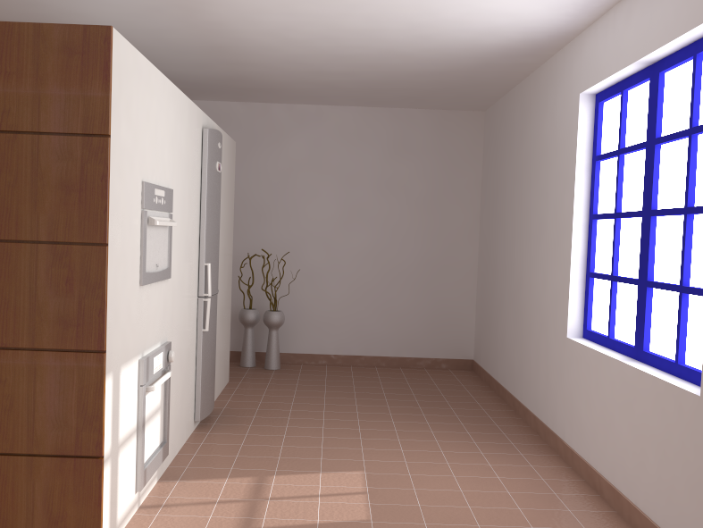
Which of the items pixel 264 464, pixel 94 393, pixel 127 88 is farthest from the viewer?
pixel 264 464

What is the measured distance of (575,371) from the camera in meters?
4.52

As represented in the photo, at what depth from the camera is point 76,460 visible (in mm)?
2951

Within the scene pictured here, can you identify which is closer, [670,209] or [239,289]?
[670,209]

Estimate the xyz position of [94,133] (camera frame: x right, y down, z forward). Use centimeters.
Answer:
(-95, -48, 291)

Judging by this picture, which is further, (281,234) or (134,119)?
(281,234)

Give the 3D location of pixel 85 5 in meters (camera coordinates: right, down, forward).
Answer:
(-1.50, -1.45, 4.46)

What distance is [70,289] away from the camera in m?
2.93

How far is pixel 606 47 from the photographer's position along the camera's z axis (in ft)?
13.8

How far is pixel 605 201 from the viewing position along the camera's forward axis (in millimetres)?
4689

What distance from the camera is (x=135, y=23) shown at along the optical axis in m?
4.81

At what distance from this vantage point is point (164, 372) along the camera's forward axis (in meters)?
3.98

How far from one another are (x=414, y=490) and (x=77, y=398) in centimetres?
180

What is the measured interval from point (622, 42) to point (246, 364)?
4.57 meters

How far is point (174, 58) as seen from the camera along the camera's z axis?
226 inches

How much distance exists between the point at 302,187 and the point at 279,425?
304 centimetres

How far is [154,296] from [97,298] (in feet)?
2.69

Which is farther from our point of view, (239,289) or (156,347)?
(239,289)

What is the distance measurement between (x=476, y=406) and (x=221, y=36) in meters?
3.25

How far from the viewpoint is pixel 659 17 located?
3.54m

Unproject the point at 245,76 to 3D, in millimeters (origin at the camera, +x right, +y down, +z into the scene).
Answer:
(-847, -1493, 6326)

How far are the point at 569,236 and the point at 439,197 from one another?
2990 millimetres

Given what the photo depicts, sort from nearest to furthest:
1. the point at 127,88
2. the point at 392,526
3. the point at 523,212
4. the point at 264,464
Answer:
the point at 127,88 → the point at 392,526 → the point at 264,464 → the point at 523,212
